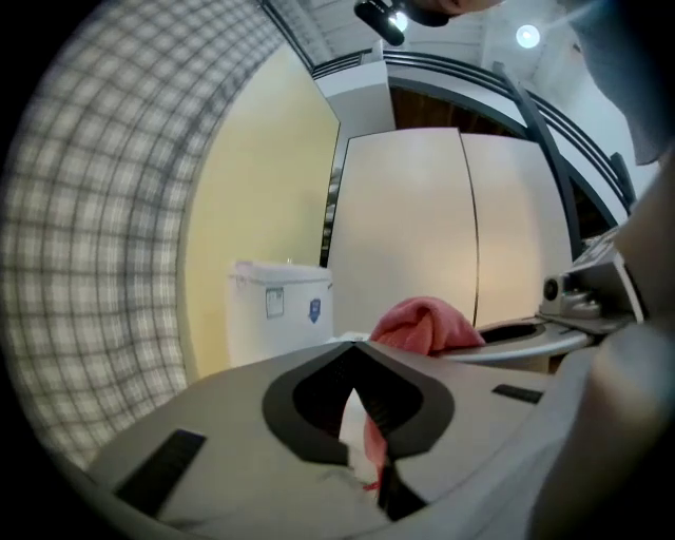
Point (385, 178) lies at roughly 91.2 centimetres from the camera.
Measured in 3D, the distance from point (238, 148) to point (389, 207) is 78.1 centimetres.
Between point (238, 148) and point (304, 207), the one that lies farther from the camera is point (304, 207).
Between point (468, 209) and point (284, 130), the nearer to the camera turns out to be point (284, 130).
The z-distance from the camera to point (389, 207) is 87.6 centimetres.
